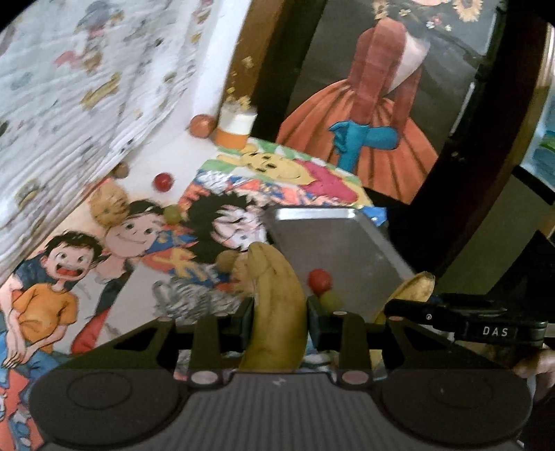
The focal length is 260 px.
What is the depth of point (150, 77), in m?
0.303
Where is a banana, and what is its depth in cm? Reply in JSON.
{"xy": [276, 348], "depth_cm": 11.8}
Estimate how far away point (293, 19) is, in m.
0.591
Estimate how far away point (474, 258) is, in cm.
70.8
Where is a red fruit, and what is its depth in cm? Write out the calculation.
Location: (318, 279)
Endpoints: (313, 270), (326, 291)
Span in the image = √((326 - 313)² + (291 - 270)²) = 25 px
Actual span ≈ 2.9 cm
Depth = focal length × actual span / span in the image = 260 × 2.9 / 25 = 30.2 cm
